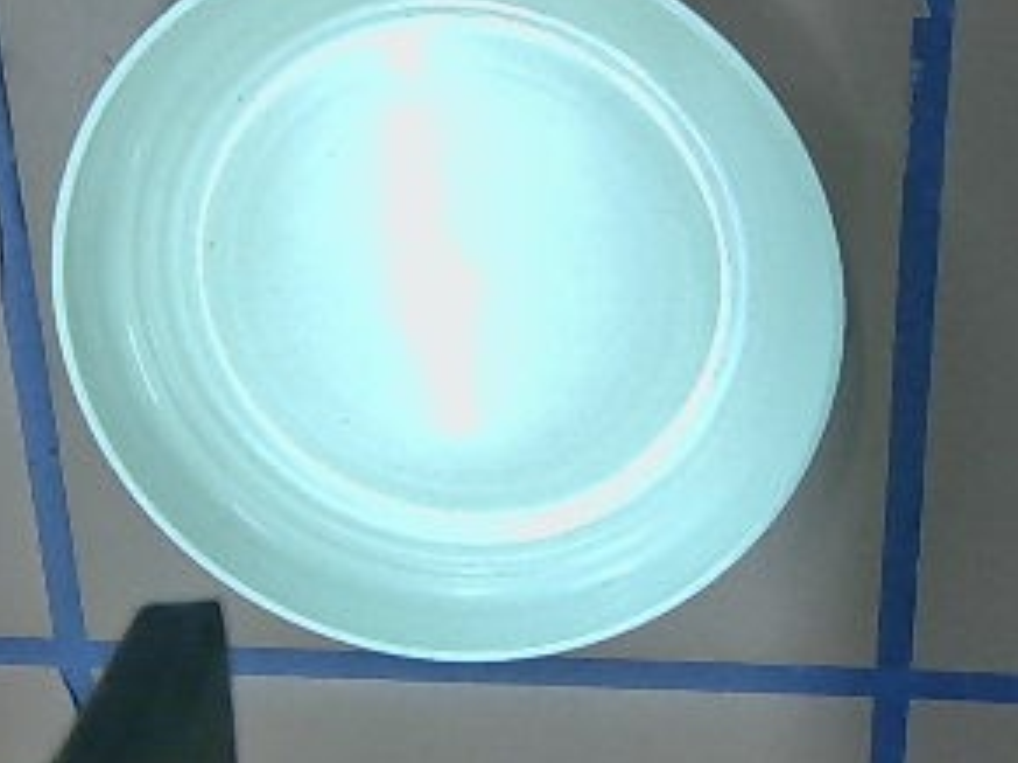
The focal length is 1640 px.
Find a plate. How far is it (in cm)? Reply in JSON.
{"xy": [453, 295], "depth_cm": 42.1}
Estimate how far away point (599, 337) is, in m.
0.421
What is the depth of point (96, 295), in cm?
41.7
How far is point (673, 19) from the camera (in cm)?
37.6
